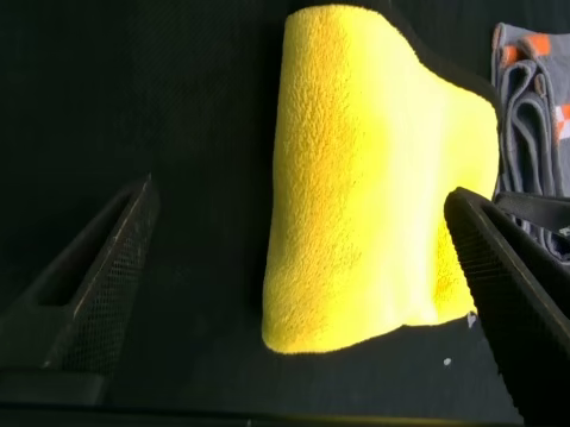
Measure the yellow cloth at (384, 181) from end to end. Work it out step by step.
Physical size ≈ 12.8 cm
Endpoints: (373, 335), (395, 29)
Size in the image = √((395 − 373)² + (335 − 29)²) = 307 px
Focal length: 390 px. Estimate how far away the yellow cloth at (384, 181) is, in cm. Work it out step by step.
Depth = focal length × physical size / size in the image = 390 × 12.8 / 307 = 16.3 cm
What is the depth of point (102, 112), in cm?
13.8
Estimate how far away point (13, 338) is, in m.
0.07
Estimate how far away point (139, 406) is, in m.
0.15
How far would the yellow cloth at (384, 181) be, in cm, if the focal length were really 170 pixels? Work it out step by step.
Depth = focal length × physical size / size in the image = 170 × 12.8 / 307 = 7.1 cm
